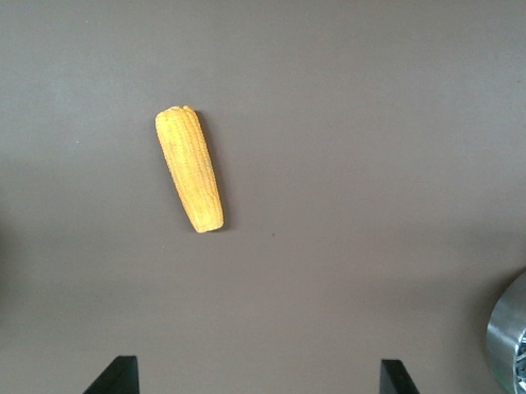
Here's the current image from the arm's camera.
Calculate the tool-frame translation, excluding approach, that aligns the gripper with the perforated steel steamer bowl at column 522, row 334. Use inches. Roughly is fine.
The gripper should go 11 in to the right and 4 in down.
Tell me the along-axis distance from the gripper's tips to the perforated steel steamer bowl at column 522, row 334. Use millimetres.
Roughly 299 mm ahead of the tips.
